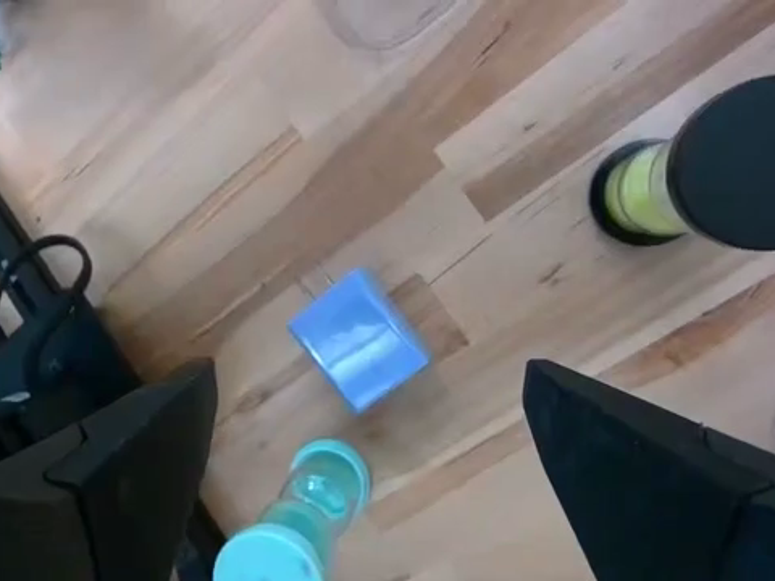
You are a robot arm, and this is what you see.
Is the black disc at <751, 154> at a distance of less than 7.6 cm from the tips of the gripper fingers? Reply YES or NO. NO.
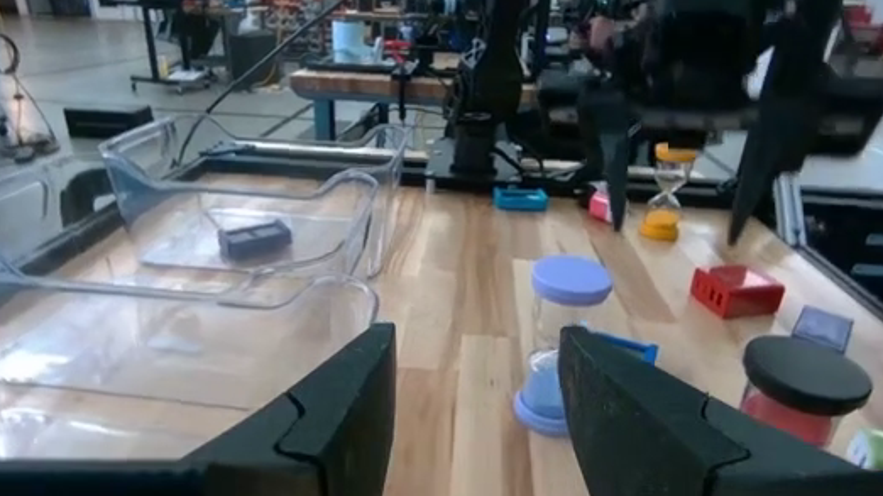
Is the red charger at <734, 290> at a distance of less than 96 cm from the tips of the gripper fingers? Reply YES or NO. YES.
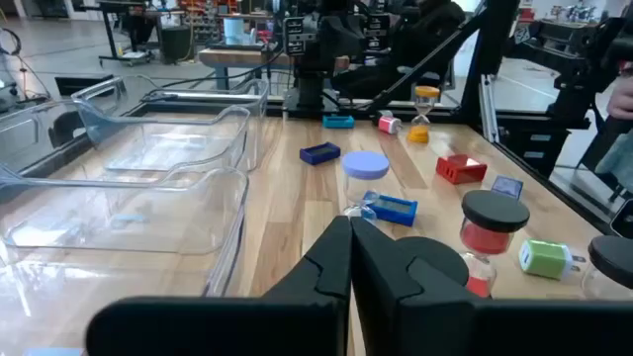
Is the red charger at <458, 167> at a distance of less than 82 cm from the tips of the gripper fingers? Reply YES or NO. YES.
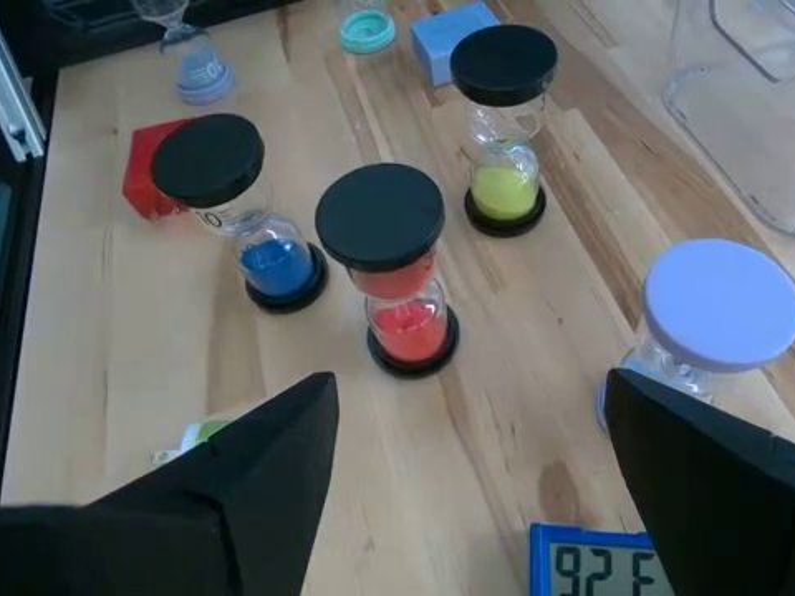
Is the blue timer at a distance of less than 30 cm from the tips of the gripper fingers? Reply YES or NO. YES.
